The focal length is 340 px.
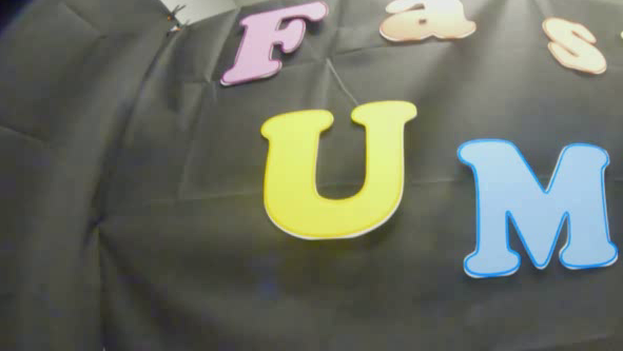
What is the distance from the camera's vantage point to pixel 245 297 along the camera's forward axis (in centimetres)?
66.5

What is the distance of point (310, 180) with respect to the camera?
0.72 meters

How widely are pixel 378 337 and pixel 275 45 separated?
987 millimetres

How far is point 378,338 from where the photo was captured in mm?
567

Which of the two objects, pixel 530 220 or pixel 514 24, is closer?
pixel 530 220

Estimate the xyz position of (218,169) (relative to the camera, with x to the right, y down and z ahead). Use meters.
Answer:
(-0.230, -0.026, 0.816)

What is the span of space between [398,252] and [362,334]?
19.9 centimetres

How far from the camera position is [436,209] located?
2.047 ft

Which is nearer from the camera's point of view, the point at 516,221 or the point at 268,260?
the point at 516,221

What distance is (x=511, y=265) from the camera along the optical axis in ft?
1.76

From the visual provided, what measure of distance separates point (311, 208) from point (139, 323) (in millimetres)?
568

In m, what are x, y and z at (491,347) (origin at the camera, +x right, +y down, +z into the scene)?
(0.326, 0.365, 0.489)

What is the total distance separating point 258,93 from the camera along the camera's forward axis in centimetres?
91.2

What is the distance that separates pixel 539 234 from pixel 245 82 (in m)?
0.88

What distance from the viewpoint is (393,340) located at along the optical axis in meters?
0.56

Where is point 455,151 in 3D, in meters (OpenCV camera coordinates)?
(0.296, -0.066, 0.662)

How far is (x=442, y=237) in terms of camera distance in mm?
600

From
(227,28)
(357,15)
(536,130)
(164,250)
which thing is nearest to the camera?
(536,130)

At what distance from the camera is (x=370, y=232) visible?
639 millimetres

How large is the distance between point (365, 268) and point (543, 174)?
444mm

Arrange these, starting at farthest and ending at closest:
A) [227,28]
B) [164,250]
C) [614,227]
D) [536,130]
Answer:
[227,28], [164,250], [536,130], [614,227]

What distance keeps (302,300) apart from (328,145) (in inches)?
15.00
